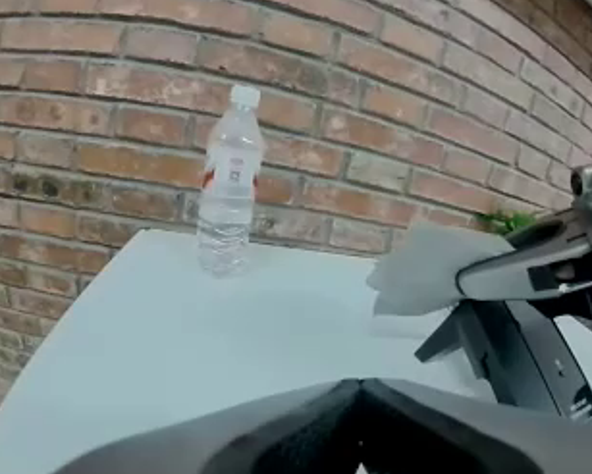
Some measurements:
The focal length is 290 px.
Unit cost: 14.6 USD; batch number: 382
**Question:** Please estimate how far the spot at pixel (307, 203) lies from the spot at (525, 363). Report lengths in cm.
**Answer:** 38.2 centimeters

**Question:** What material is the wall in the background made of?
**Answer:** Red brick.

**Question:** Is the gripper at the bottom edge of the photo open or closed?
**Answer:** The gripper appears to be closed.

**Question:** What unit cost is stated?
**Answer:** 14.6 USD.

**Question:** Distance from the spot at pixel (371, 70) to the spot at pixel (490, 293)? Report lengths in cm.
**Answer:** 38.8 centimeters

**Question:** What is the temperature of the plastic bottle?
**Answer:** The photo cannot show that.

